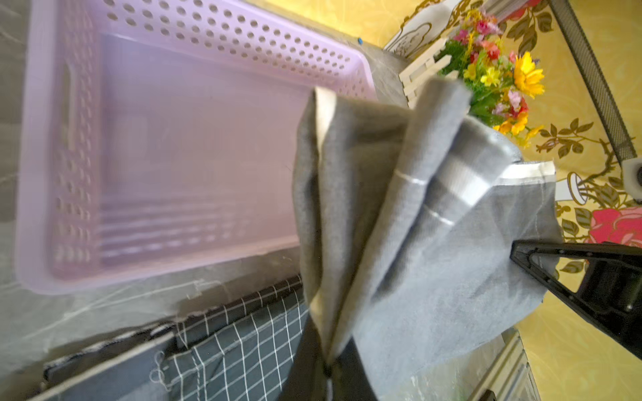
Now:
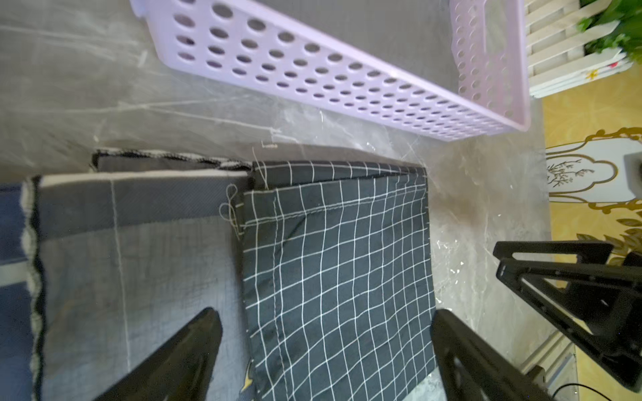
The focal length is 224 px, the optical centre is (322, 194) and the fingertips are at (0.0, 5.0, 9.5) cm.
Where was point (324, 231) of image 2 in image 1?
[242, 359]
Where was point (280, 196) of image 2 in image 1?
[198, 351]
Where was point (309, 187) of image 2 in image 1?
[223, 332]
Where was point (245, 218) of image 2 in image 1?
[171, 378]
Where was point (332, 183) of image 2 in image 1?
[244, 319]
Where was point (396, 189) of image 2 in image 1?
[307, 295]
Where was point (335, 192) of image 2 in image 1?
[247, 326]
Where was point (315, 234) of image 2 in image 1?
[234, 365]
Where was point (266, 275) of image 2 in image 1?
out of view
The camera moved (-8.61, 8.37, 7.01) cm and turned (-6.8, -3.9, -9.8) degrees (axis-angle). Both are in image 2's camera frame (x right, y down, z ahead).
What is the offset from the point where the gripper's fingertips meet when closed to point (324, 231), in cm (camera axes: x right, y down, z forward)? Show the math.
Same point in image 1: (242, 359)
Lens distortion: small
Corrected for the turn = (242, 359) rotated by (6.8, 3.9, 9.8) degrees = (242, 305)
Shift in x = 242 - 324 = -82 px
Pixels from centre = 242 - 322 = -80 px
Depth = (focal length * move right - pixels from centre * move ahead) / shift = (224 * (-8.61) - (-80) * 7.01) / (-82) = (-1928.64 - (-560.8)) / (-82) = -1367.84 / (-82) = 16.7 cm
Right of the camera ~ 0.1 cm
Down from the camera ~ 2.5 cm
Offset = (right, down, depth) - fingertips = (0.1, 2.5, 16.7) - (0.0, 5.0, 9.5) = (0.1, -2.5, 7.2) cm
If I closed now, would that point be between the fingertips? no
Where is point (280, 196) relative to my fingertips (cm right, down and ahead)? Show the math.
Same point in image 1: (198, 351)
Lens distortion: small, but non-square pixels can throw off triangulation
Estimated depth ~ 14.8 cm
Right of the camera = (x - centre x) * depth / focal length = (280 - 322) * 14.8 / 224 = -2.8 cm
Down from the camera = (y - centre y) * depth / focal length = (196 - 194) * 14.8 / 224 = 0.1 cm
Offset = (right, down, depth) - fingertips = (-2.8, 0.1, 14.8) - (0.0, 5.0, 9.5) = (-2.8, -4.9, 5.3) cm
If I closed now, would that point be between the fingertips? no
